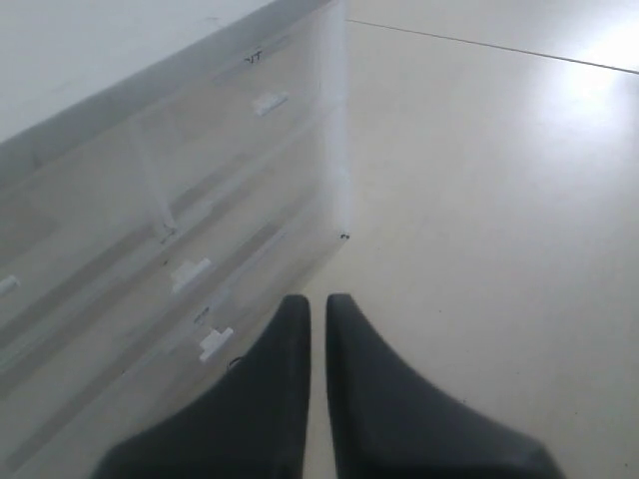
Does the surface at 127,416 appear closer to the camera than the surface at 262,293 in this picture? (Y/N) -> Y.
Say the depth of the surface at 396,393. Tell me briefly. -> Maybe 0.07 m.
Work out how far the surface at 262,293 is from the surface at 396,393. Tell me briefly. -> Straight line: 0.33 m.
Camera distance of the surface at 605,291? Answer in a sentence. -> The depth is 0.39 m.
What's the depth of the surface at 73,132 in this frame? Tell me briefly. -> About 0.21 m.
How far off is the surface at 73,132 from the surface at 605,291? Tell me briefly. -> Looks like 0.39 m.
